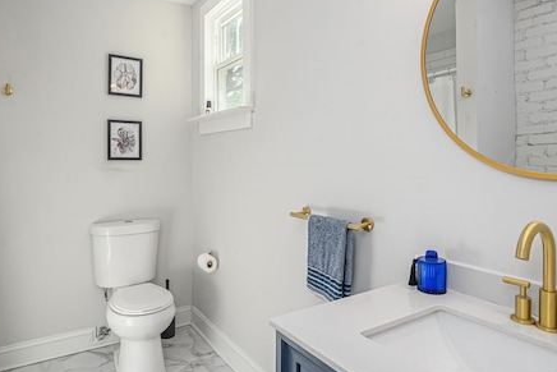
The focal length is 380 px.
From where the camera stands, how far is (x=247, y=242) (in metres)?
2.17

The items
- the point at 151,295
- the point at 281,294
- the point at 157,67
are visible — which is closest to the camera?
the point at 281,294

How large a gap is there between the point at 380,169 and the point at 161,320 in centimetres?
146

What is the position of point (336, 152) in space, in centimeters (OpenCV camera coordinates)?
(23, -14, 153)

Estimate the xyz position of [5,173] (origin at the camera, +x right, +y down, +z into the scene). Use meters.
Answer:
(-1.62, -0.08, 2.25)

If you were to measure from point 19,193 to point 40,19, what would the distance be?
1.08 metres

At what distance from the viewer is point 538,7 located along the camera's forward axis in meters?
0.91

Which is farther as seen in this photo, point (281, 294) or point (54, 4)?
point (54, 4)

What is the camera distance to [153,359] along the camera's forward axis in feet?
7.05

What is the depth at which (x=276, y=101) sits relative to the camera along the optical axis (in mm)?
1872

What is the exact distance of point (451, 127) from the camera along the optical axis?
1103 millimetres

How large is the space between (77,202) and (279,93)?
1553mm

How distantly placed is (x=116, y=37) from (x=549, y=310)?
2697 mm

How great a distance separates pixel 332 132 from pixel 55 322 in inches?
85.1

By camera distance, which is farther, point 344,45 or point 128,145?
point 128,145

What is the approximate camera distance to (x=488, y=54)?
1012 millimetres

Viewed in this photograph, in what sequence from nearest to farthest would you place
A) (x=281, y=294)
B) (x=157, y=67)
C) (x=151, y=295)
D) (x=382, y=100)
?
(x=382, y=100) → (x=281, y=294) → (x=151, y=295) → (x=157, y=67)

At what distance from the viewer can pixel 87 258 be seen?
8.35 feet

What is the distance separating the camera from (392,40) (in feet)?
4.18

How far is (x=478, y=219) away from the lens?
42.0 inches

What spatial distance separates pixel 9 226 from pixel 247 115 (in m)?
1.58

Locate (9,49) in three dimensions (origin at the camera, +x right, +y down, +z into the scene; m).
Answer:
(-1.61, -0.82, 2.21)

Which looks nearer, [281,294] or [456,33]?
[456,33]
